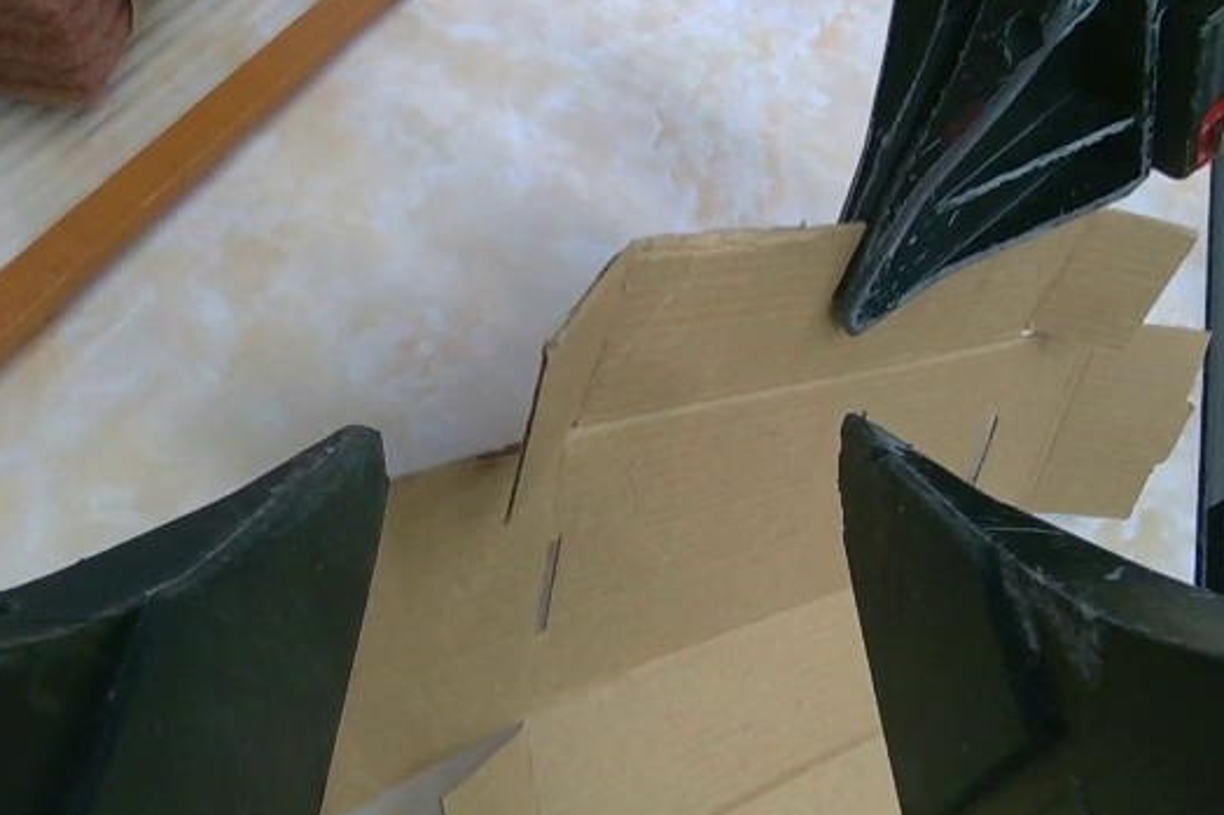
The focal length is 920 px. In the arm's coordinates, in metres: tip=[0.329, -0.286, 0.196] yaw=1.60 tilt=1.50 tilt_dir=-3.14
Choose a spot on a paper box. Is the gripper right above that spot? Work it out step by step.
Paper box: at (617, 589)
Going straight down, the gripper lands at: (517, 623)
Offset right in the image ≈ 0.028 m
Offset up in the image ≈ 0.015 m
Image right, in the arm's axes = (cos(yaw), sin(yaw)) = (cos(1.60), sin(1.60)) = (-0.029, 1.000)
Image up, in the arm's axes = (-sin(yaw), cos(yaw)) = (-1.000, -0.029)
Move = offset right × image right + offset up × image up = 0.028 × (-0.029, 1.000) + 0.015 × (-1.000, -0.029) = (-0.016, 0.028) m
Goal = tip + move = (0.329, -0.286) + (-0.016, 0.028) = (0.313, -0.258) m
Length of the move = √((-0.016)² + 0.028²) = 0.032 m
Lined up (within 0.02 m)? 0.032 ≥ 0.02, so no
